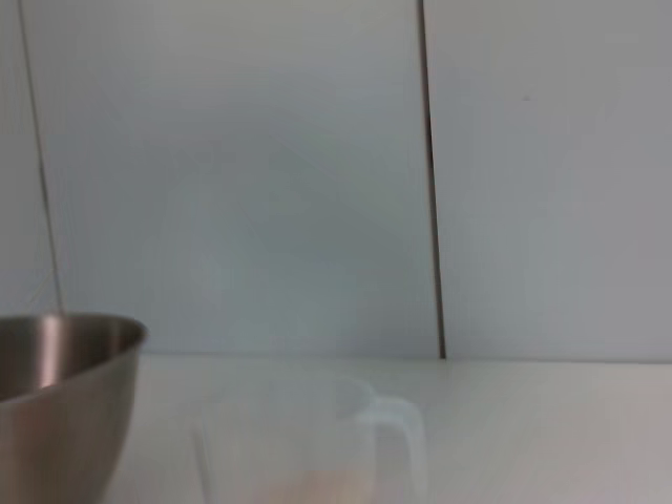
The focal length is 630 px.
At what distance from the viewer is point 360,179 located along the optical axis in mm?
543

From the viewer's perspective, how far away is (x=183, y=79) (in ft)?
1.896

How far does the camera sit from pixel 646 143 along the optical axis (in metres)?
0.470

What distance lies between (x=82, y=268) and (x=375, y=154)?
0.335 m

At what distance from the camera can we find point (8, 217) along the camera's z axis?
67.0 centimetres

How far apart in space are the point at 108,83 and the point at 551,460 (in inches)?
19.70

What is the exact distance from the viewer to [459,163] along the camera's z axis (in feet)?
1.687

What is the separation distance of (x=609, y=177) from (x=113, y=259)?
0.464 meters

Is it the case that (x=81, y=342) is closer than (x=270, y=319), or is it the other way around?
(x=81, y=342)

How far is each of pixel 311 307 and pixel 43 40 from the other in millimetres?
365

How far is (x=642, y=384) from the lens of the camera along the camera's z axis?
1.519 ft

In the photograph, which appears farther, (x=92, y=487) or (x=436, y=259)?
(x=436, y=259)

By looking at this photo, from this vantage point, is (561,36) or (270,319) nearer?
(561,36)

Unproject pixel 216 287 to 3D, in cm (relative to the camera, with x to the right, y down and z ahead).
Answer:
(-12.1, 3.2, 61.1)

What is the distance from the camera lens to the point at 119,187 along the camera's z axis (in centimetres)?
62.3

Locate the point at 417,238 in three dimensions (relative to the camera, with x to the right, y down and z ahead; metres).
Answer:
(0.063, -0.012, 0.537)

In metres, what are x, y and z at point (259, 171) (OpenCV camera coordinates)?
(-0.075, -0.074, 0.571)

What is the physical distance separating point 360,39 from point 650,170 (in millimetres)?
245

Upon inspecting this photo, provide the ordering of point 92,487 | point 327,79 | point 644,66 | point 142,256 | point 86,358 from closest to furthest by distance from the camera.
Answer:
point 92,487 → point 86,358 → point 644,66 → point 327,79 → point 142,256

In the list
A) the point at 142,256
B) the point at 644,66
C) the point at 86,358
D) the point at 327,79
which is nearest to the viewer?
the point at 86,358

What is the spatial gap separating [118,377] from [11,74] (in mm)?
470

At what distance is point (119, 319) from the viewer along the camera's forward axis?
357mm

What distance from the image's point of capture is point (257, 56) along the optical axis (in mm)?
551
